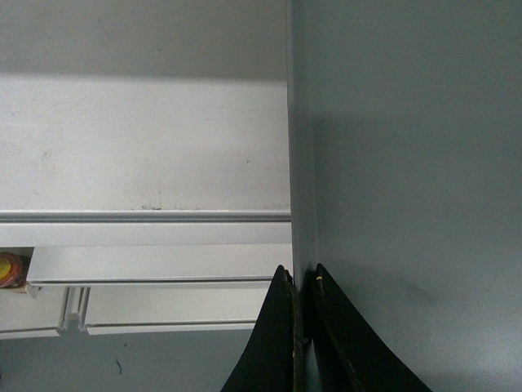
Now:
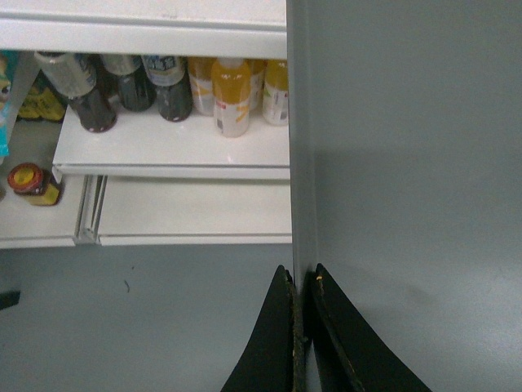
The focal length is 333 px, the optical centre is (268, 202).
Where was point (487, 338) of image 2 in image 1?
moved
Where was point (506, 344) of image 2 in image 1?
moved
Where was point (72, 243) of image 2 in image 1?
[57, 334]
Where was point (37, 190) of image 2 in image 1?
[15, 284]
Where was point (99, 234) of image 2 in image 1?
[86, 324]
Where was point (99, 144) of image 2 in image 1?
[83, 254]
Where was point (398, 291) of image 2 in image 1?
moved
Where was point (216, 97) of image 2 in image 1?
hidden
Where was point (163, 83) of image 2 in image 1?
hidden
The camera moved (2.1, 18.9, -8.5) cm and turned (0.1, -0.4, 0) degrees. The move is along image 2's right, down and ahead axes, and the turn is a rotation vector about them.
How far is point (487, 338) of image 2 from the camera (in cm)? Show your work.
Same point in image 1: it moved, so can't triangulate
Estimated depth ≈ 10.9 cm
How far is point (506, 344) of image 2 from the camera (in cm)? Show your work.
Same point in image 1: it moved, so can't triangulate
Estimated depth ≈ 11.2 cm
